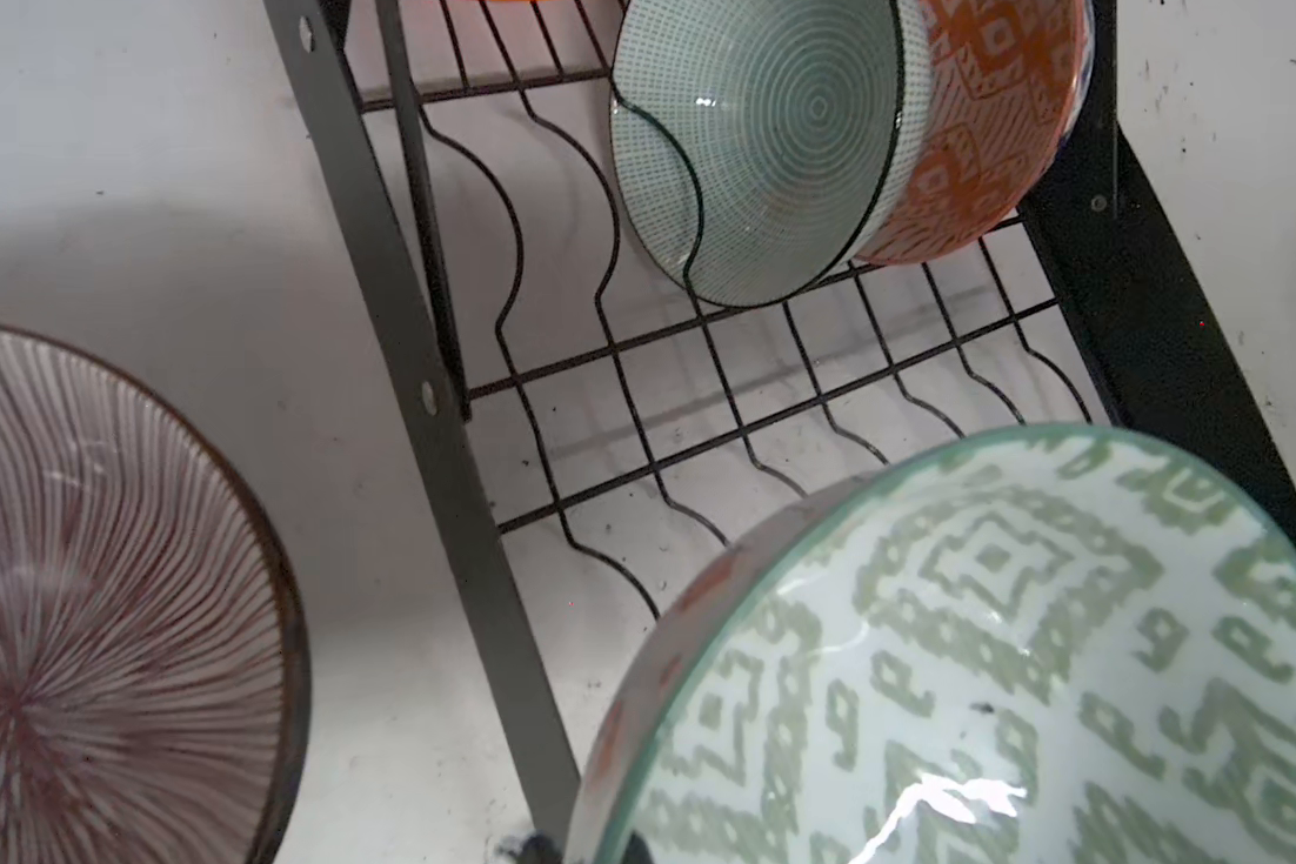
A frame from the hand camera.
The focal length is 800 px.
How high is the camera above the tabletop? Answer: ~9.5 inches
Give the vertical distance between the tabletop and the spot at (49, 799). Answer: ~2.0 inches
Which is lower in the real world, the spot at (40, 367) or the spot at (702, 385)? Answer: the spot at (702, 385)
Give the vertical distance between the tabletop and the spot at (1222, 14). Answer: ~0.0 inches
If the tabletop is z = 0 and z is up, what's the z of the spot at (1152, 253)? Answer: ~2.5 inches
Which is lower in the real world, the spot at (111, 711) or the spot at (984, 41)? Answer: the spot at (111, 711)
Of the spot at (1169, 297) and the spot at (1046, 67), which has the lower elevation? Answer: the spot at (1169, 297)
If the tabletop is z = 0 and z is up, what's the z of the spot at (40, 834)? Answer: ~2.1 inches
